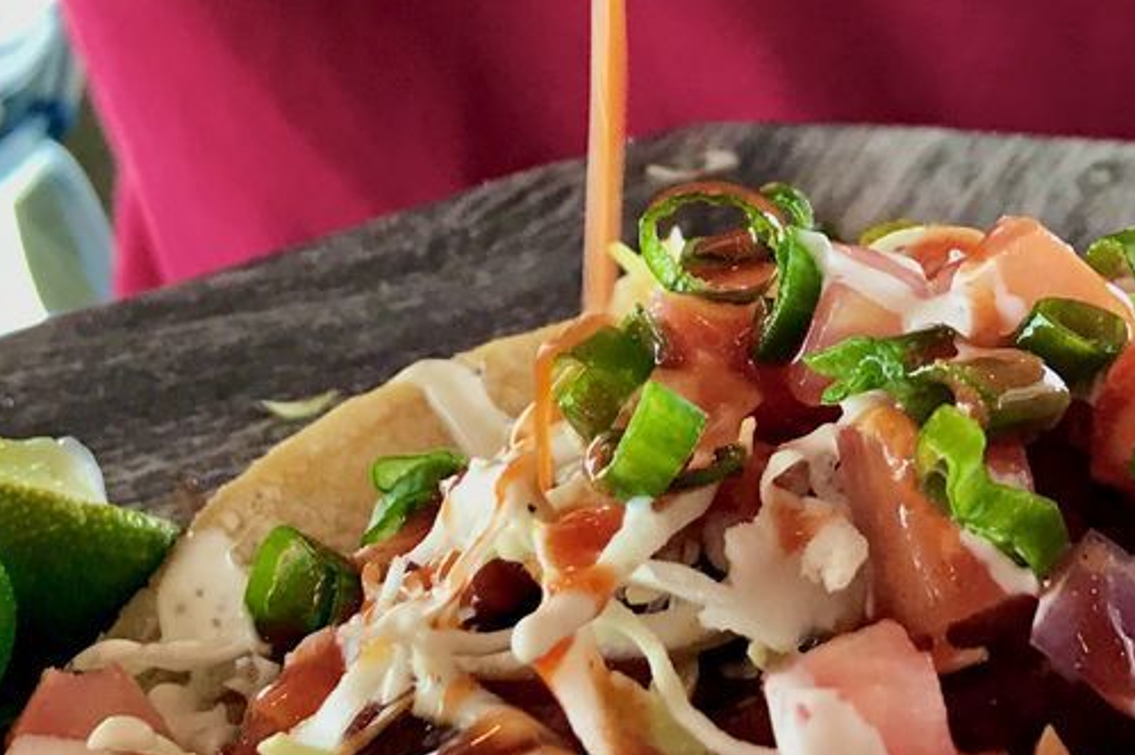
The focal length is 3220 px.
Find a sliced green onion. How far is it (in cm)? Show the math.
Location: (738, 255)
Endpoints: (651, 201), (815, 303)
Size in pixels = √((815 − 651)² + (303 − 201)²) = 193 px
Actual size ≈ 1.9 cm
Depth = focal length × actual size ÷ size in pixels = 3220 × 1.9 ÷ 193 = 31.7 cm
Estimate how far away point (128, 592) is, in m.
0.335
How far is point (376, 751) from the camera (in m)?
0.286
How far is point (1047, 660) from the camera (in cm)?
27.1
